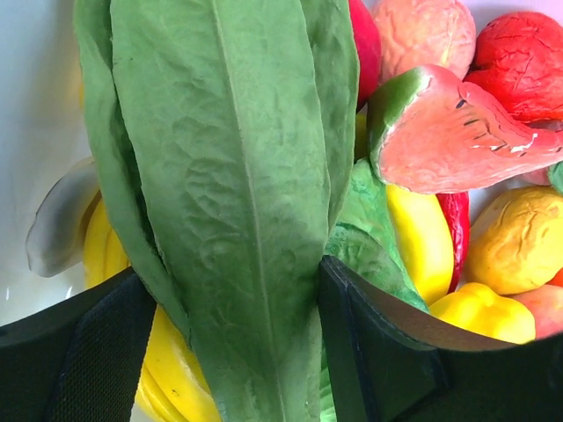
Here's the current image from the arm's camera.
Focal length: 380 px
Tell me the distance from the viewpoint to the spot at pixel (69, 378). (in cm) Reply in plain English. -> Looking through the camera, the spot at pixel (69, 378) is about 7.2 cm away.
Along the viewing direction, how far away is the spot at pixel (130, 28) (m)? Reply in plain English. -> Seen from the camera, the spot at pixel (130, 28) lies at a depth of 0.103 m.
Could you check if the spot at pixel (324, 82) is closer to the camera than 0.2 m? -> yes
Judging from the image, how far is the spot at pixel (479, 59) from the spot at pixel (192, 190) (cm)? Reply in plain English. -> The estimated distance from the spot at pixel (192, 190) to the spot at pixel (479, 59) is 18.1 cm.
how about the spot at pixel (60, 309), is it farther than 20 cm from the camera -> no
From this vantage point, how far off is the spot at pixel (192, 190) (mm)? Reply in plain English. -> The spot at pixel (192, 190) appears at a camera distance of 110 mm.
